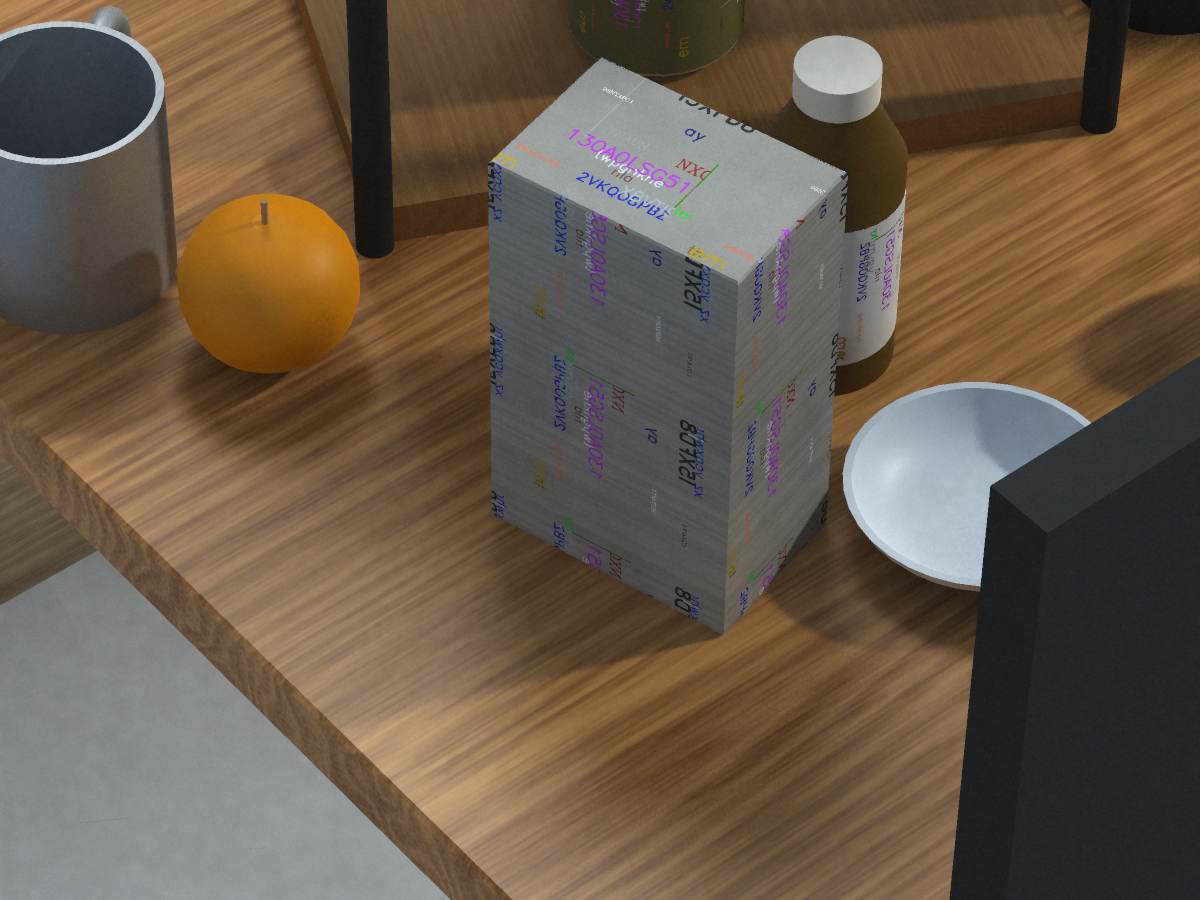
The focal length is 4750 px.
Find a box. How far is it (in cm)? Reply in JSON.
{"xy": [663, 341], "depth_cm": 152.1}
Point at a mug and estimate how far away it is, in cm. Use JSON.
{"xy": [89, 207], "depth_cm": 165.6}
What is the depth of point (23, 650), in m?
2.61
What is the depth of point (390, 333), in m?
1.70
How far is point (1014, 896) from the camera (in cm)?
123.7
